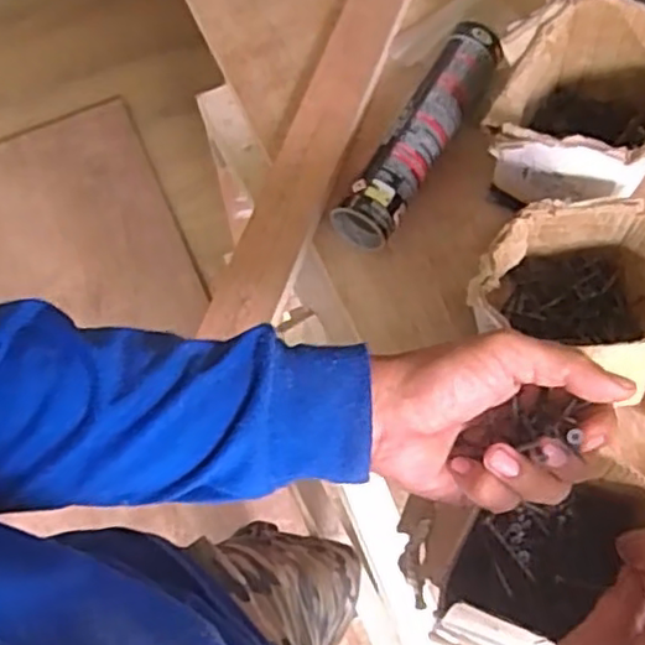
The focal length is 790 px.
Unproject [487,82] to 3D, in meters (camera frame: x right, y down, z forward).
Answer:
(0.142, -0.202, 0.692)

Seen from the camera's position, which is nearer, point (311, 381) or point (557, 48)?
point (311, 381)

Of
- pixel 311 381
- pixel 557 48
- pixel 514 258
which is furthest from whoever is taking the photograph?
pixel 557 48

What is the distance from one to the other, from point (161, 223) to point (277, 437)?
1.58 m

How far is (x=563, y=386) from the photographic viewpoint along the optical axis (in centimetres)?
39.1

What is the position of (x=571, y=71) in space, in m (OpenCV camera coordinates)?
(0.204, -0.202, 0.658)

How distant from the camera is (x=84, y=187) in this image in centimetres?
183.5

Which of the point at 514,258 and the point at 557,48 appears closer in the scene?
the point at 514,258

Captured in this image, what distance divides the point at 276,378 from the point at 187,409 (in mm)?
46

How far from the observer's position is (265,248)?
64.5cm

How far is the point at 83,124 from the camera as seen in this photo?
1.99 meters

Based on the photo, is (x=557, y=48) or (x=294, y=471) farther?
(x=557, y=48)

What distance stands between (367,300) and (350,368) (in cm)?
24.4

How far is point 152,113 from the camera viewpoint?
1.96 metres

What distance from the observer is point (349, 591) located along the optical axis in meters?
0.86

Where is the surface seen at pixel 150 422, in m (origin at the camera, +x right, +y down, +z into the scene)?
(-0.081, 0.049, 0.378)

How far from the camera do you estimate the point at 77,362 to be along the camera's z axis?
384 mm

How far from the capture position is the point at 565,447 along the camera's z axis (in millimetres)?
380

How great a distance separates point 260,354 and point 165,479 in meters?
0.08

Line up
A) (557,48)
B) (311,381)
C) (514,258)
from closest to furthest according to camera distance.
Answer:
(311,381) → (514,258) → (557,48)

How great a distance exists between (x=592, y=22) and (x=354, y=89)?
8.01 inches

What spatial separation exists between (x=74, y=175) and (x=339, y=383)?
155.8 centimetres

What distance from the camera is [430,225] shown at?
0.67 m
